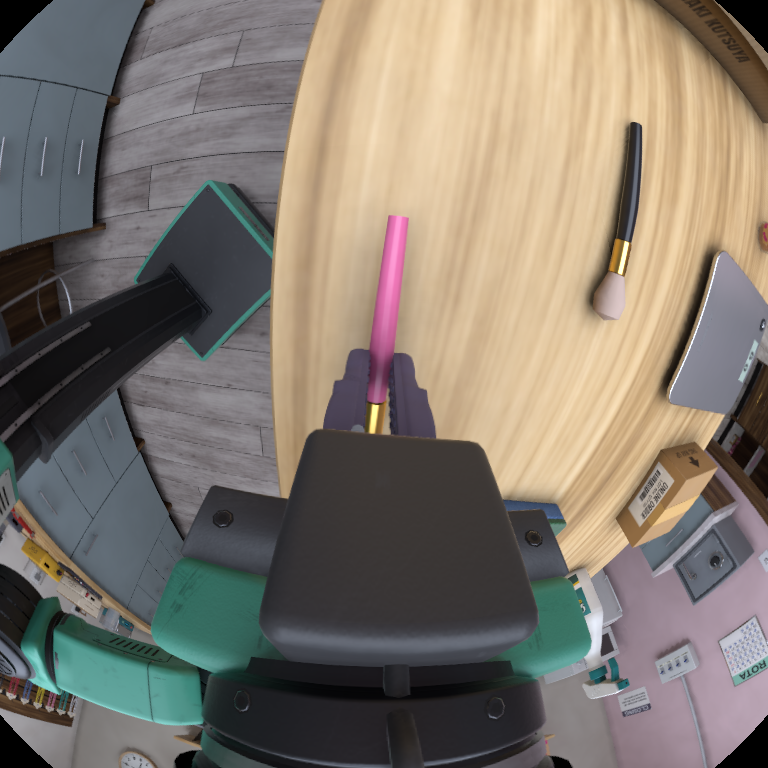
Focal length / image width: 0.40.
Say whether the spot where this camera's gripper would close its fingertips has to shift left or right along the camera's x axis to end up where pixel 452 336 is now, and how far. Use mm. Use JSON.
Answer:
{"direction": "right", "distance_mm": 48}

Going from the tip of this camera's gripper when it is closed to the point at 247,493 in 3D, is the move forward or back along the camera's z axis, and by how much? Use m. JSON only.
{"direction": "back", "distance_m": 0.108}

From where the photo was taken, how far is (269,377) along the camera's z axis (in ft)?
3.929

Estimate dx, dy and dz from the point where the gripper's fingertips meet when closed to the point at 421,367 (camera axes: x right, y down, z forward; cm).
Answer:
(2.8, -0.1, 4.1)

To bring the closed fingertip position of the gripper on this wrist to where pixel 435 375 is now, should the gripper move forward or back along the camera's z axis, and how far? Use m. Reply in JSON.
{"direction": "forward", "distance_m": 0.044}

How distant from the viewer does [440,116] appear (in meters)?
0.127

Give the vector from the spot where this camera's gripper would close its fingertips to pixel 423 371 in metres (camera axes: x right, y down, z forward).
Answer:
(0.030, 0.002, 0.042)

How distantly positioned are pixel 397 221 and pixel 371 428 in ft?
0.373

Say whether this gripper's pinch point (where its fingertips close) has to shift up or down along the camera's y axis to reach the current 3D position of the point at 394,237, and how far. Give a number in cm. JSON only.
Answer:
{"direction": "up", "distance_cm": 5.7}

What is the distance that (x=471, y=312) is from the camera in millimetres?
190

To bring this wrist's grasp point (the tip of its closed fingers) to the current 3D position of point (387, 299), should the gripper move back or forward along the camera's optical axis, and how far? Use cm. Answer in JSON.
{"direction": "back", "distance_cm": 2.5}

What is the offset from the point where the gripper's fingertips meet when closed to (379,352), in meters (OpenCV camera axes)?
(0.000, -0.005, -0.013)

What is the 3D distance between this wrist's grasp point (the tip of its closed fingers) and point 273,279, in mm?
87

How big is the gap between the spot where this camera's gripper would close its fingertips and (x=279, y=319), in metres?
0.076

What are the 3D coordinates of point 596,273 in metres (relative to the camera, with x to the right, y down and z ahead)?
(0.154, -0.080, 0.174)

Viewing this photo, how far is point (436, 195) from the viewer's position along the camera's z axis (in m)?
0.153

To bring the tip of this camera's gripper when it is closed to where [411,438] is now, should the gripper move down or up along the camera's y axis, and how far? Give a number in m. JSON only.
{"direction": "down", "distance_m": 0.020}

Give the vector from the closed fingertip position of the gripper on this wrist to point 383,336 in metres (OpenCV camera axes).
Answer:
(0.002, -0.013, -0.017)
